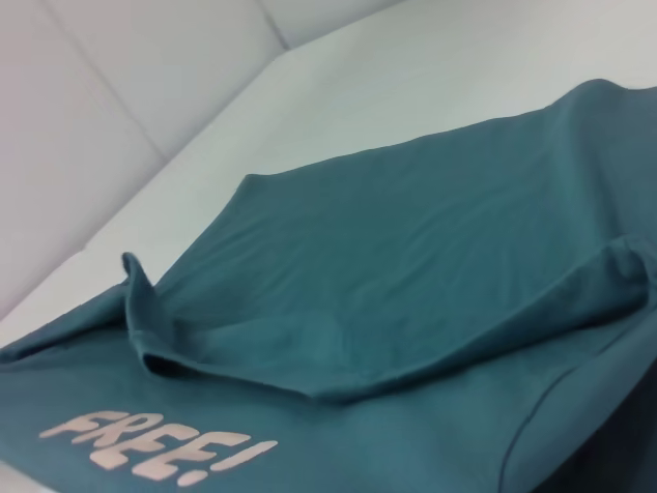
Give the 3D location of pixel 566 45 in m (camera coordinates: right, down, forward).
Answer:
(0.225, -0.191, 0.599)

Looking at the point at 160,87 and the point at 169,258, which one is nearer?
the point at 169,258

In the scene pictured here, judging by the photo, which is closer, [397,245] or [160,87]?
[397,245]

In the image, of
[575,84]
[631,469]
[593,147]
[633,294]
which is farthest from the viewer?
[575,84]

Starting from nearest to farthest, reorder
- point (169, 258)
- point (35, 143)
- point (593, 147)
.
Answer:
1. point (593, 147)
2. point (169, 258)
3. point (35, 143)

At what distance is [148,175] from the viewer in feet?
3.451

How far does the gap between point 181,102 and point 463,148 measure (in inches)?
27.61

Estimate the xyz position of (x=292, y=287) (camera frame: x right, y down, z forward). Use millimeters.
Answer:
(-29, 33, 500)

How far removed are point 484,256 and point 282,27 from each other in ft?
3.150

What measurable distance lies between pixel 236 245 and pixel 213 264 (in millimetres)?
29

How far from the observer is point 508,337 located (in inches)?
12.87

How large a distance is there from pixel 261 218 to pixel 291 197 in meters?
0.038

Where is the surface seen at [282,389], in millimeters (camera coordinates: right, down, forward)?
(-28, 89, 389)

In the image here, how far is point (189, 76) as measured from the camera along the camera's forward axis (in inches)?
44.01

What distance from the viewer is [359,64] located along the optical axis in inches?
36.32

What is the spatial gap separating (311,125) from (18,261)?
0.458 metres

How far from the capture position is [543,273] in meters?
0.362

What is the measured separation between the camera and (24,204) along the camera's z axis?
35.64 inches

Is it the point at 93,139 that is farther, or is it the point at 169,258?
the point at 93,139

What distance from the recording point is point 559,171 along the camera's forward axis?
43.5 cm

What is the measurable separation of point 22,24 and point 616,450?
935 millimetres

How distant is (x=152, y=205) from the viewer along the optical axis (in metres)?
0.911

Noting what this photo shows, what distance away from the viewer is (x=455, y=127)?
1.913 ft
